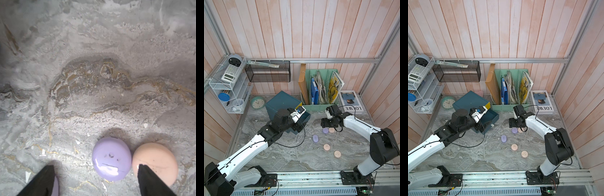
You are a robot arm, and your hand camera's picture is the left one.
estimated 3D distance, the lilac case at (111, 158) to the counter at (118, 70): 103 mm
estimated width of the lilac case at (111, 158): 49 mm
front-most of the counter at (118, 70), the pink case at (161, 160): The pink case
